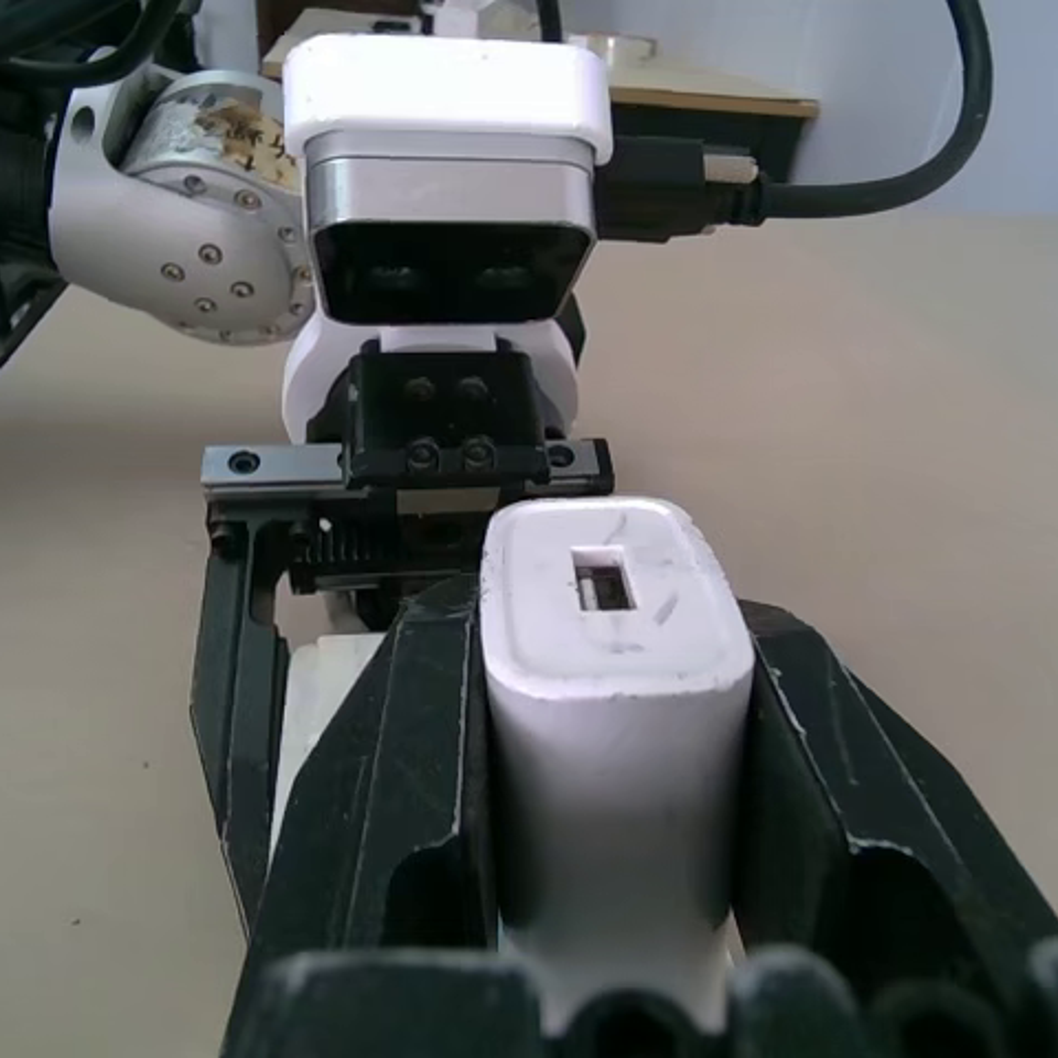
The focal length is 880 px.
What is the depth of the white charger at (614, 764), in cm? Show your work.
Real size ≈ 1.9 cm
Edges: (501, 766), (739, 763)
Size in the image = √((739 − 501)² + (766 − 763)²) = 238 px
Distance from the camera = focal length × real size ÷ size in the image = 880 × 1.9 ÷ 238 = 7.0 cm
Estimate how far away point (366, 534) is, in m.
0.173
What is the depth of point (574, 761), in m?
0.069
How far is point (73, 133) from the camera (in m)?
0.209
